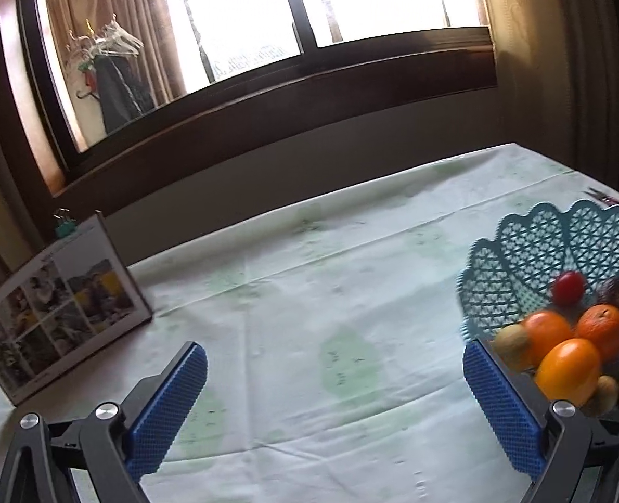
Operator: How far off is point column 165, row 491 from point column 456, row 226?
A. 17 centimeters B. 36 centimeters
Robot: B.
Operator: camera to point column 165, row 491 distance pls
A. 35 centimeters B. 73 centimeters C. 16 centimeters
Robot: C.
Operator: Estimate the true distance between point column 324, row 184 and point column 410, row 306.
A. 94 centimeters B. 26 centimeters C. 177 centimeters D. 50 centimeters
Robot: D.
